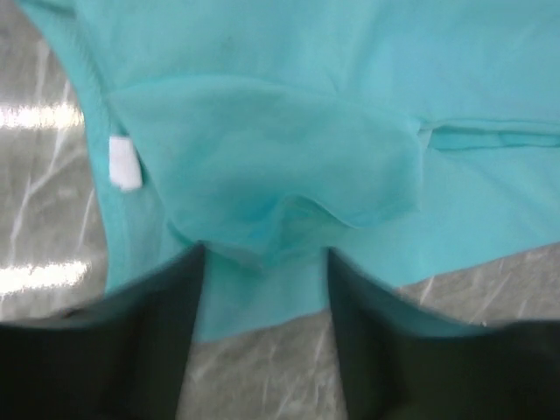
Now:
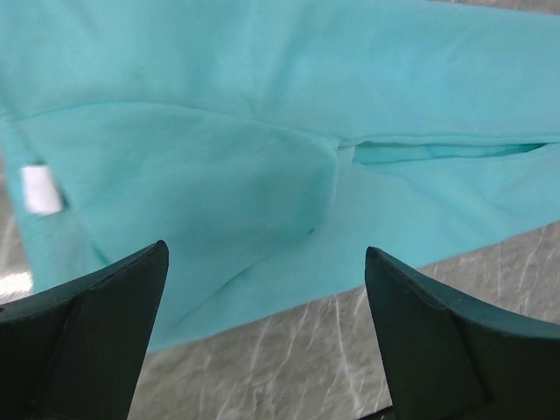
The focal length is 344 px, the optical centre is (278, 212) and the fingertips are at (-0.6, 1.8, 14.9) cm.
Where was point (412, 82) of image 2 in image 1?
[490, 65]
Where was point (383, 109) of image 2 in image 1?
[461, 92]
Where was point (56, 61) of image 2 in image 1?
[146, 32]
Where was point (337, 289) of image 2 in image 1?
[403, 280]
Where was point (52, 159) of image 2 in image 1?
[135, 133]
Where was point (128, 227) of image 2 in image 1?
[204, 206]
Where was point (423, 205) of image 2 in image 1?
[495, 195]
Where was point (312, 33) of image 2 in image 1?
[395, 11]
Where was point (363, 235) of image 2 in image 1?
[434, 225]
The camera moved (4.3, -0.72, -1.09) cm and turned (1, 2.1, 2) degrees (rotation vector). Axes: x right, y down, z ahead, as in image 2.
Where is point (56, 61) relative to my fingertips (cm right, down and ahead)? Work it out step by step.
Match in image 1: (146, 32)
Lens distortion: small
Without the rotation = (146, 32) rotated by (-1, -2.1, -2) degrees = (126, 42)
Parallax in x = 126 - 56 = 70 px
Pixels from centre = 126 - 278 = -152 px
Depth = (focal length · move right - pixels from centre · move ahead) / parallax = (344 · 4.3 - (-152) · (-1.09)) / 70 = (1479.2 - 165.68) / 70 = 1313.52 / 70 = 18.8 cm
Right of the camera ≈ -12.4 cm
Down from the camera ≈ -8.3 cm
Offset = (right, down, depth) - fingertips = (-12.4, -8.3, 18.8) - (-0.6, 1.8, 14.9) = (-11.8, -10.1, 3.9) cm
Between the fingers? no
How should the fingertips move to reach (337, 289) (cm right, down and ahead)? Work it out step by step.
Match in image 1: (403, 280)
Lens distortion: small
Without the rotation = (403, 280) rotated by (-1, -2.1, -2) degrees = (392, 281)
Parallax in x = 392 - 337 = 55 px
Pixels from centre = 392 - 278 = 114 px
Depth = (focal length · move right - pixels from centre · move ahead) / parallax = (344 · 4.3 - 114 · (-1.09)) / 55 = (1479.2 - (-124.26)) / 55 = 1603.46 / 55 = 29.2 cm
Right of the camera = (x - centre x) · depth / focal length = (337 - 278) · 29.2 / 344 = 5.0 cm
Down from the camera = (y - centre y) · depth / focal length = (289 - 212) · 29.2 / 344 = 6.5 cm
Offset = (right, down, depth) - fingertips = (5.0, 6.5, 29.2) - (-0.6, 1.8, 14.9) = (5.6, 4.7, 14.3) cm
Between the fingers? no
